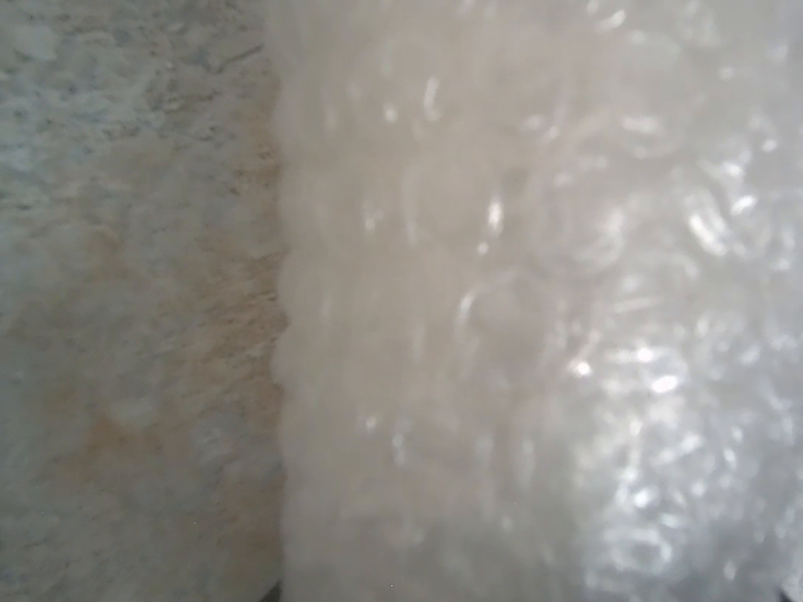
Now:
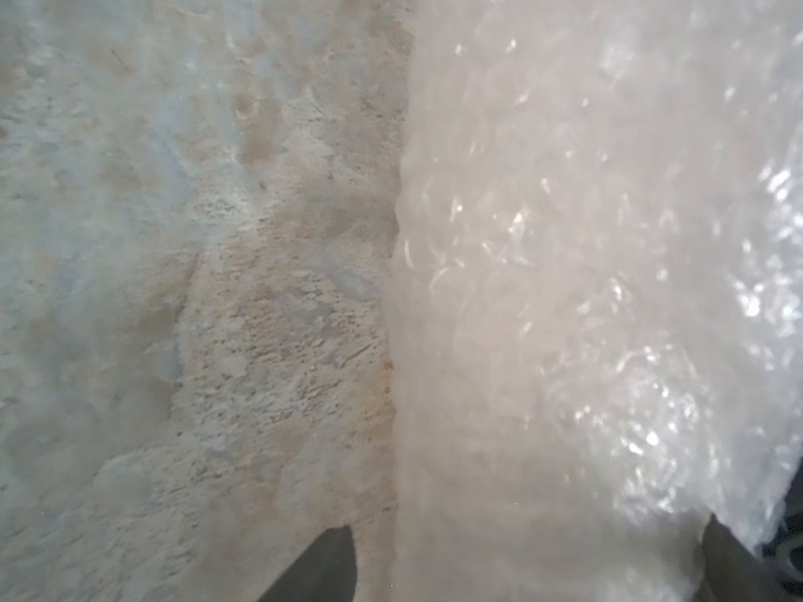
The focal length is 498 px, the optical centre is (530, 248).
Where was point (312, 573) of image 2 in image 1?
on the gripper
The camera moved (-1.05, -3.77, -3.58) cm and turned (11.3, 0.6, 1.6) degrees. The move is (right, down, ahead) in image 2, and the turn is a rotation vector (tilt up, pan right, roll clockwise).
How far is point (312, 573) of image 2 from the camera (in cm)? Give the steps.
Same point in image 1: it moves with the camera, so can't triangulate
Estimated depth ≈ 7.8 cm
